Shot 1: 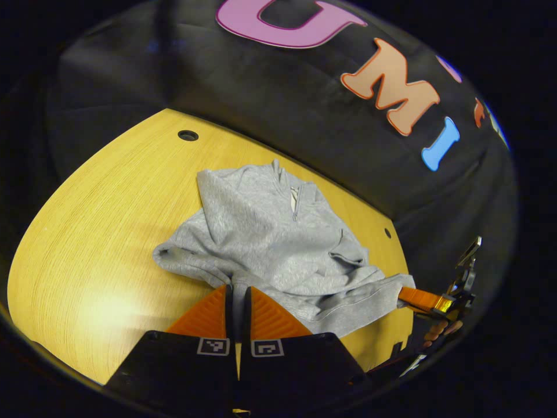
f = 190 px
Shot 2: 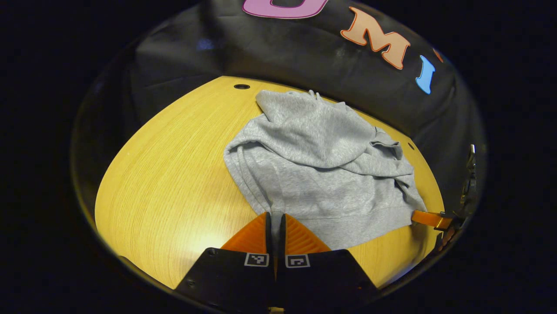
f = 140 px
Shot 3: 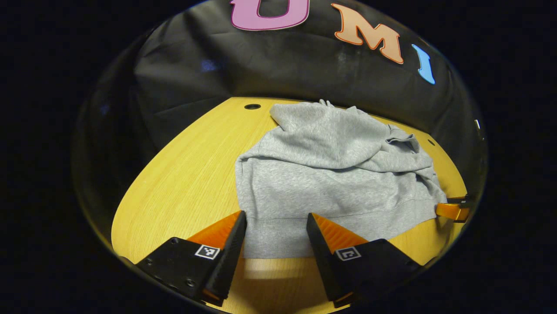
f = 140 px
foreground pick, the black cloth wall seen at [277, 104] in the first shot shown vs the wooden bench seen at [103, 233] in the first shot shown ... wooden bench
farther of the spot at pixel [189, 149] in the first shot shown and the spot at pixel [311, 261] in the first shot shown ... spot at pixel [189, 149] in the first shot shown
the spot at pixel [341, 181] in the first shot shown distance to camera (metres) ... 0.590
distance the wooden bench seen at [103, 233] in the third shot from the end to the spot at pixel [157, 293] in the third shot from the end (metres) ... 0.117
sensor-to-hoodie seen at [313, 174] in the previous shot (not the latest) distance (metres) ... 0.177
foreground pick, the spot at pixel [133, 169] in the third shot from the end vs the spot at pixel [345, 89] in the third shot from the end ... spot at pixel [133, 169] in the third shot from the end
